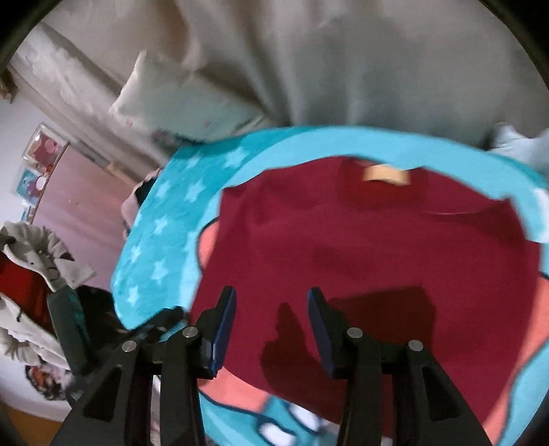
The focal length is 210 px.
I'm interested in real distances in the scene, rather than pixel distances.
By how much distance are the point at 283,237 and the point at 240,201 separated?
0.260 feet

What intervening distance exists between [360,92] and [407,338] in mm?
322

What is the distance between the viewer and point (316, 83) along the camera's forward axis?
0.885 feet

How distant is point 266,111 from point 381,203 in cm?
31.6

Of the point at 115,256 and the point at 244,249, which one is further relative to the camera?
the point at 115,256

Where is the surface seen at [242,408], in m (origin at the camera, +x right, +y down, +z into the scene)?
(-0.034, 0.202, 0.186)

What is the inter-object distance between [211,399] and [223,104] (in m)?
0.46

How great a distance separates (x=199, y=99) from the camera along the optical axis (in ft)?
0.95

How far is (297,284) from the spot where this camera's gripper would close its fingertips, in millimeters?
66

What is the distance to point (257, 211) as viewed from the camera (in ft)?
0.78

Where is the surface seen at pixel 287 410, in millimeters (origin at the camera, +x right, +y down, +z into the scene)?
(17, 183, 166)

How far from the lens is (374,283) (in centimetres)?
15.3

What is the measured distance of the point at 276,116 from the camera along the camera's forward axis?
0.40 meters

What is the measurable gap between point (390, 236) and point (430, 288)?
6.2cm

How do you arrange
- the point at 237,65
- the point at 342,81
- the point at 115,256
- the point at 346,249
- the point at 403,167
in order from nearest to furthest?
1. the point at 346,249
2. the point at 403,167
3. the point at 342,81
4. the point at 237,65
5. the point at 115,256

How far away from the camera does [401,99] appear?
217 millimetres

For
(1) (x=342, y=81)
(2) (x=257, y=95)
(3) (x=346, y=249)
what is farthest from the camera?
(2) (x=257, y=95)

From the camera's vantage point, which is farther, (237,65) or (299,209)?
(237,65)

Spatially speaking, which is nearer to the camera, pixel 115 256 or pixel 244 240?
pixel 244 240

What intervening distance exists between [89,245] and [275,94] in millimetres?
1778

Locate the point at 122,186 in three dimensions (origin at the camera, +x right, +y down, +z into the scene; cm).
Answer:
(-129.0, -42.9, 146.9)

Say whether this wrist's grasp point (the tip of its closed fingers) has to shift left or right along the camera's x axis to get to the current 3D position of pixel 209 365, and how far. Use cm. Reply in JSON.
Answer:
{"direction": "left", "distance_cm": 2.3}

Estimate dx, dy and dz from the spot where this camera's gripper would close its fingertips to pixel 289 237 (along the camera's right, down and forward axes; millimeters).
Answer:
(16, -35, 74)

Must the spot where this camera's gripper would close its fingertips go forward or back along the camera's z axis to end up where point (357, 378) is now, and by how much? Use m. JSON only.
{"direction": "back", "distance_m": 0.078}

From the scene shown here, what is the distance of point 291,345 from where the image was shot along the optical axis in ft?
0.56

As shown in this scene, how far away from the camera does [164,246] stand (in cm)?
38.3

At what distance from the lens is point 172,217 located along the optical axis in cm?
40.7
